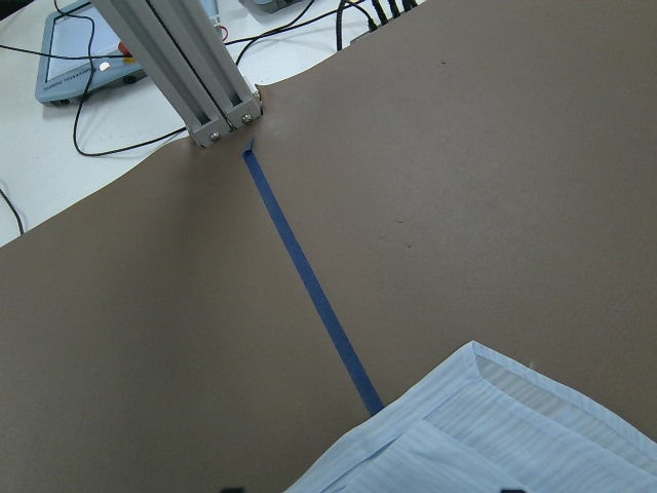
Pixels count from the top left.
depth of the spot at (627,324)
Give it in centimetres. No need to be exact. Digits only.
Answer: 27
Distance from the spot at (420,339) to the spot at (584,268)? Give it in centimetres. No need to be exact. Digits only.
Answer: 11
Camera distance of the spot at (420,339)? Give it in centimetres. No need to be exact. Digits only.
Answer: 30
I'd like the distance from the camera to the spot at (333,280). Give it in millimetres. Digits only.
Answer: 340
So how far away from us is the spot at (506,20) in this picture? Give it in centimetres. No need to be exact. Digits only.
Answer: 41
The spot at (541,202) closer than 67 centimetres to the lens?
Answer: Yes.
